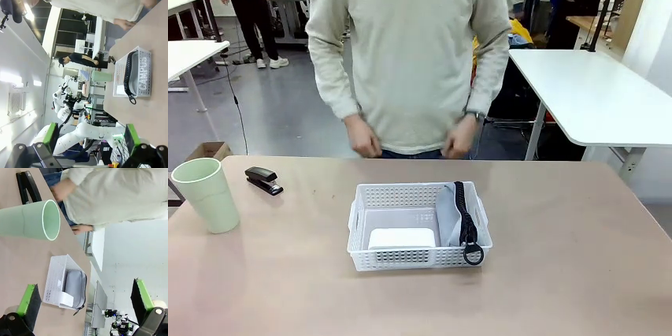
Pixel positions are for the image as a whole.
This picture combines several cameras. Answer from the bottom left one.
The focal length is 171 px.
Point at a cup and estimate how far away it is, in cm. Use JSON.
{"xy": [25, 220], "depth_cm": 33.5}
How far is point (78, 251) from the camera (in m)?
1.064
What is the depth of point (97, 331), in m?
2.497
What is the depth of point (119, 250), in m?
3.874
